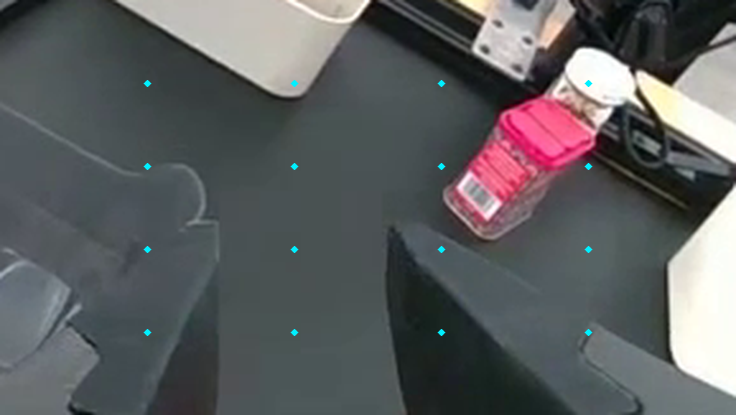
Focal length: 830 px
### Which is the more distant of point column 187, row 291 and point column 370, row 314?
point column 370, row 314

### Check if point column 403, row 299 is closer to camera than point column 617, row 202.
Yes.

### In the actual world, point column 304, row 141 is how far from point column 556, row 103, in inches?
6.9

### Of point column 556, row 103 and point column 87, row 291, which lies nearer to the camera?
point column 87, row 291

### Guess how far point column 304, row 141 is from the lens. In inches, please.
22.8

